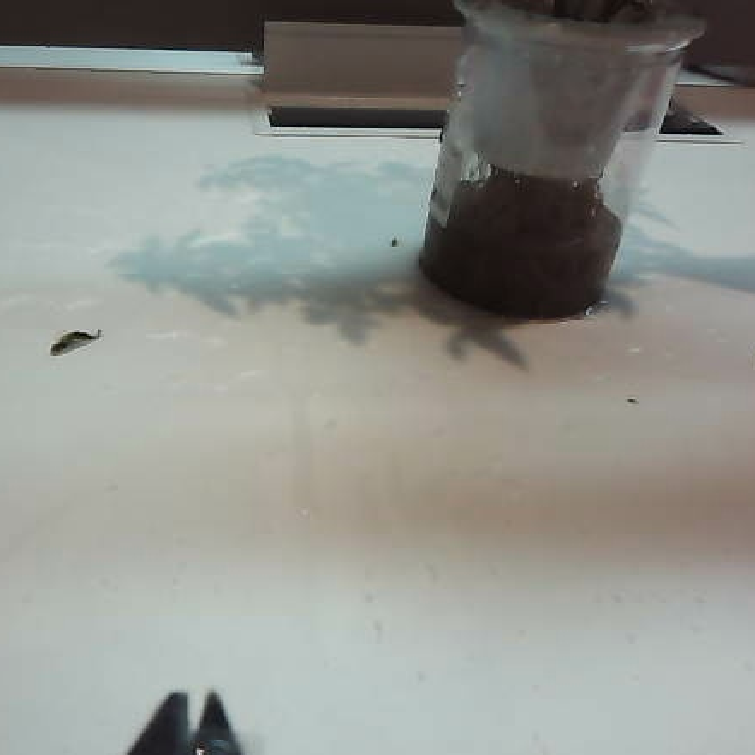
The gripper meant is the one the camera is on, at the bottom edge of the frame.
To be in line with the potted plant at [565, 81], the fingertips should slide 13 cm right.
Seen from the camera, the potted plant lies at a depth of 34 cm.
